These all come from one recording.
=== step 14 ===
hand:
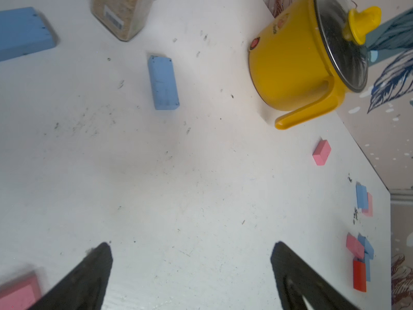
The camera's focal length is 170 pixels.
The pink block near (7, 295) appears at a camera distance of 4.6 inches.
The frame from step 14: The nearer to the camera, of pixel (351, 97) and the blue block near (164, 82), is the blue block near (164, 82).
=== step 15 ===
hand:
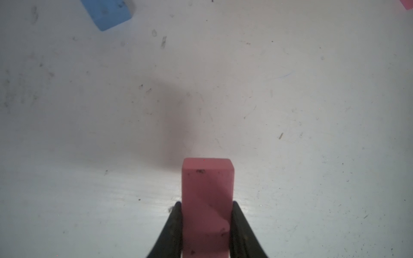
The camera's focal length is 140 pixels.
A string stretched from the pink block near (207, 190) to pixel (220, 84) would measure 4.0 inches.
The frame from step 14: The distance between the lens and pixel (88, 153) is 6.5 inches.
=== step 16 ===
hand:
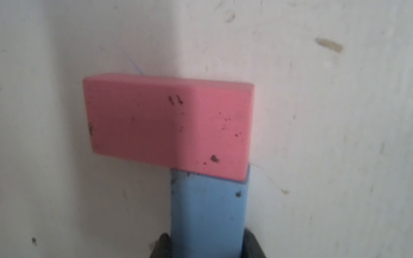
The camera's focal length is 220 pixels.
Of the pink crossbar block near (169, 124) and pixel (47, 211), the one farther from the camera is pixel (47, 211).
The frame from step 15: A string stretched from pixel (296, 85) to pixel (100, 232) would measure 9.7 inches.
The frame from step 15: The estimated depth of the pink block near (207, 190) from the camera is 3.0 inches.
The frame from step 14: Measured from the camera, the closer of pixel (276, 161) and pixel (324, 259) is pixel (276, 161).
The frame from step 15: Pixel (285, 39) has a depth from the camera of 6.4 inches.
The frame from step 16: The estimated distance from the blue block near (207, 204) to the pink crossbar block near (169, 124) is 1.2 inches.
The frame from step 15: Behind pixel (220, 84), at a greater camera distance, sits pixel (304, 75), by 0.9 inches.
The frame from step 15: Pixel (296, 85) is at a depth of 6.7 inches.
